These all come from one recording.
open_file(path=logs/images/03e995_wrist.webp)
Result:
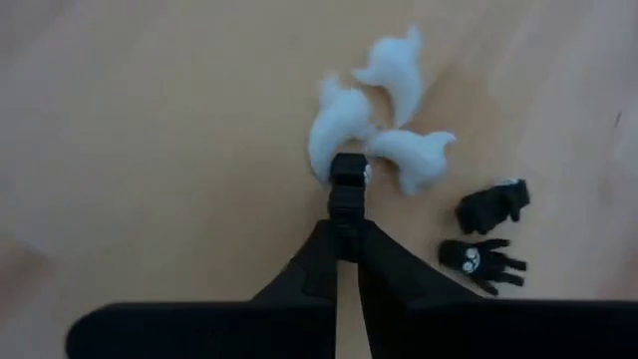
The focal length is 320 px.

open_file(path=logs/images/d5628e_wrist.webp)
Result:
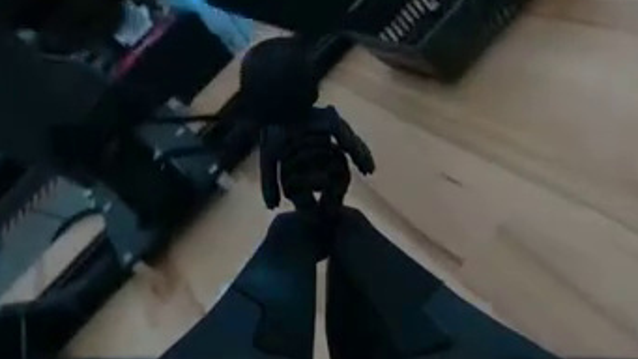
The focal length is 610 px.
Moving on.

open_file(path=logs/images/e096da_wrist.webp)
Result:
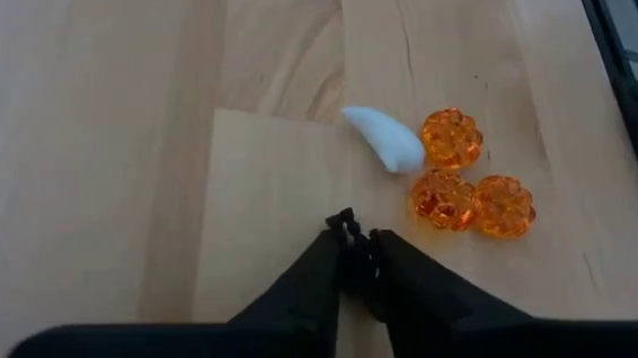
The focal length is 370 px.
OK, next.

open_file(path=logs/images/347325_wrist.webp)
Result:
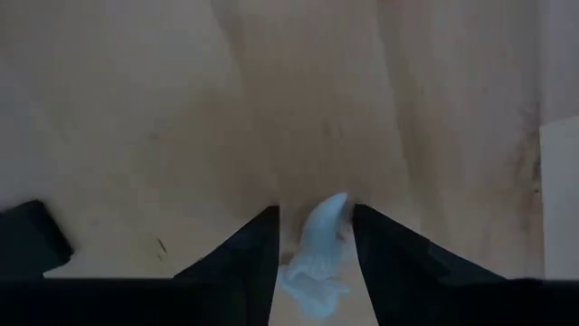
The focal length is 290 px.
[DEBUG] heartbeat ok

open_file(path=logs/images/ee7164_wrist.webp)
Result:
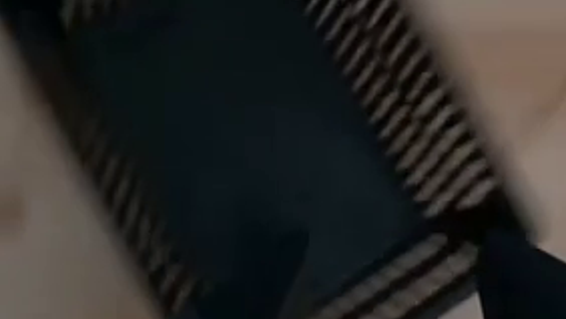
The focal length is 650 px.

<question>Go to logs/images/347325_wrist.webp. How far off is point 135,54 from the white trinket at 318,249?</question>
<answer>3.4 inches</answer>
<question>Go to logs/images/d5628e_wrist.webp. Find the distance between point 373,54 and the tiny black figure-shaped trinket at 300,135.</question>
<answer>16.2 inches</answer>
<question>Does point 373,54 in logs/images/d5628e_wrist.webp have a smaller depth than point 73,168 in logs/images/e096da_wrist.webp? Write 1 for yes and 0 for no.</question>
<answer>0</answer>
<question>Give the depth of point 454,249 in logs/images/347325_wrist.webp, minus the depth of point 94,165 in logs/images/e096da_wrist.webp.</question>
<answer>0.8 inches</answer>
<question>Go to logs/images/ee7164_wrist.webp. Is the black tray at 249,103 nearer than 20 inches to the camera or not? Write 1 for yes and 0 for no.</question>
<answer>1</answer>
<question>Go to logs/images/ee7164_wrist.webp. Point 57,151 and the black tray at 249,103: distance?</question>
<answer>2.7 inches</answer>
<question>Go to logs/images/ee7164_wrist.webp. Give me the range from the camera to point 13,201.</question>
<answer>9.0 inches</answer>
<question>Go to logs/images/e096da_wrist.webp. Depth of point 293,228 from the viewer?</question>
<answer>3.8 inches</answer>
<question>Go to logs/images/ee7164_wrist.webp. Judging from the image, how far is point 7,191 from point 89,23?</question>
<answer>2.5 inches</answer>
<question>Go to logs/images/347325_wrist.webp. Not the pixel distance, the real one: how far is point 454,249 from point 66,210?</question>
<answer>5.5 inches</answer>
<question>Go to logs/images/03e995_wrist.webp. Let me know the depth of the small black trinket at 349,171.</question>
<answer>4.3 inches</answer>
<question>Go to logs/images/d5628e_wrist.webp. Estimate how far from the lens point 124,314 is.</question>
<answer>20.1 inches</answer>
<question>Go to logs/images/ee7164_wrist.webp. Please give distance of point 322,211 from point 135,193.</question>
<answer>2.7 inches</answer>
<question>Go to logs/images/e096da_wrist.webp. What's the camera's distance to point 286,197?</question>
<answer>3.8 inches</answer>
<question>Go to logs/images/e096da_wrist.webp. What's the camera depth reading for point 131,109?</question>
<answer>3.6 inches</answer>
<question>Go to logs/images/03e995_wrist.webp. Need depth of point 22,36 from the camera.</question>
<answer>3.8 inches</answer>
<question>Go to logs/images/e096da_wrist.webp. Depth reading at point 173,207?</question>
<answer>3.5 inches</answer>
